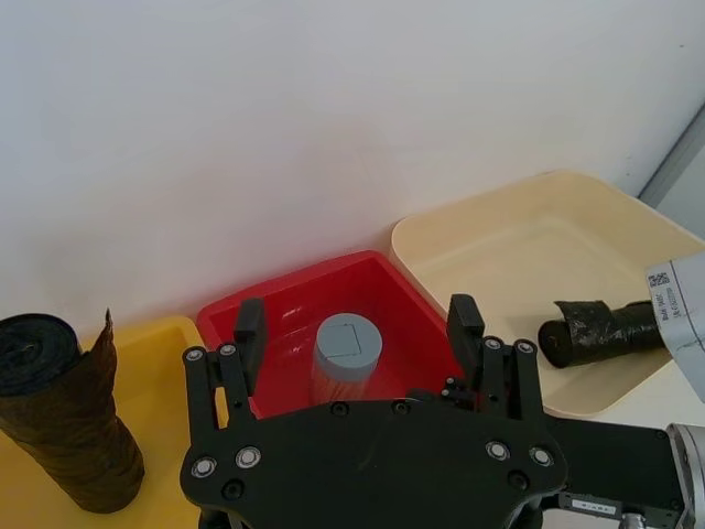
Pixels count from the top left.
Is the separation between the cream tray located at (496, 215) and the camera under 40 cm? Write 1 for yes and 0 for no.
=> 0
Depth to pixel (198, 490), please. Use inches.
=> It's 3.8 in away.
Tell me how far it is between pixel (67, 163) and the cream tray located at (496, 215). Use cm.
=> Just about 48.1 cm.
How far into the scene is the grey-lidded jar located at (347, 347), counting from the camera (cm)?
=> About 32.3 cm.
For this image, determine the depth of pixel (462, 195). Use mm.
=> Looks like 511 mm.
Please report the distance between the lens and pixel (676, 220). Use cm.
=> Depth: 87.1 cm.
